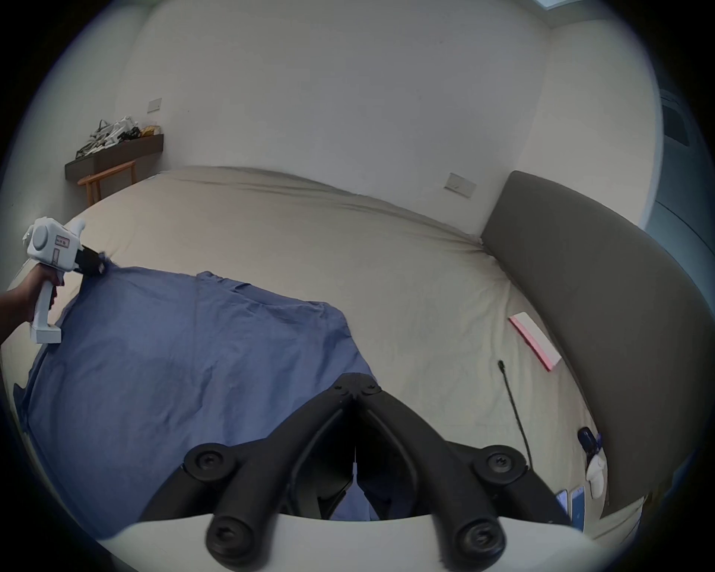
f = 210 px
Measured from the camera, the surface at column 249, row 283 is 350 mm away.
The vector from the surface at column 399, row 327 to the surface at column 477, row 275 has a length of 496 mm.
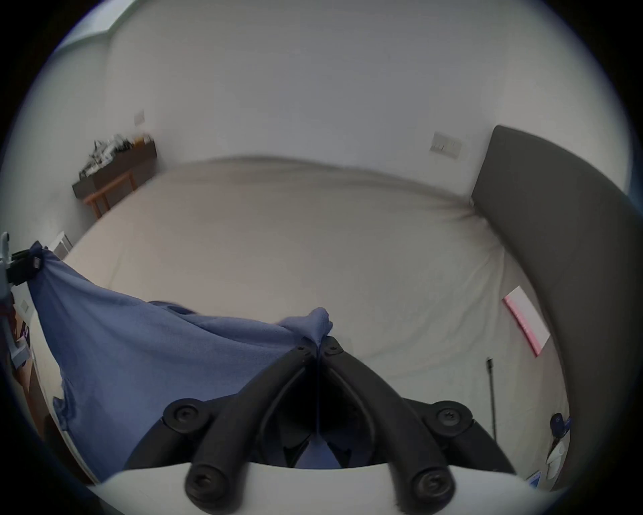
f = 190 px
Measured from the camera, the surface at column 341, row 133 is 844 mm away.
The vector from the surface at column 366, row 164 to the surface at column 441, row 275 has a length of 756 mm.
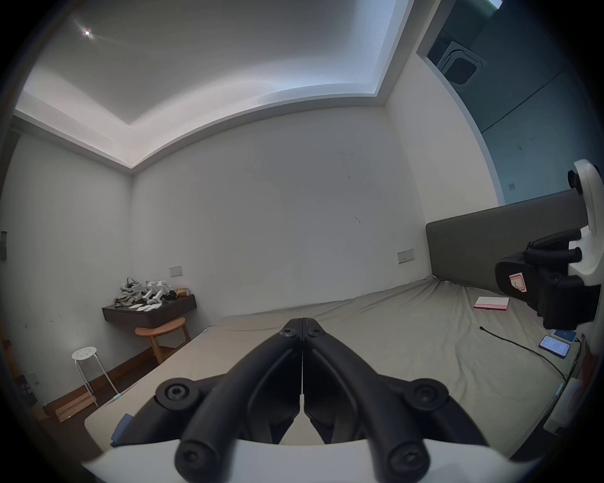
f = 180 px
Measured from the camera, the surface at column 170, row 362 is 663 mm away.
The vector from the surface at column 170, row 362 to the surface at column 414, row 363 has a length of 1185 mm.
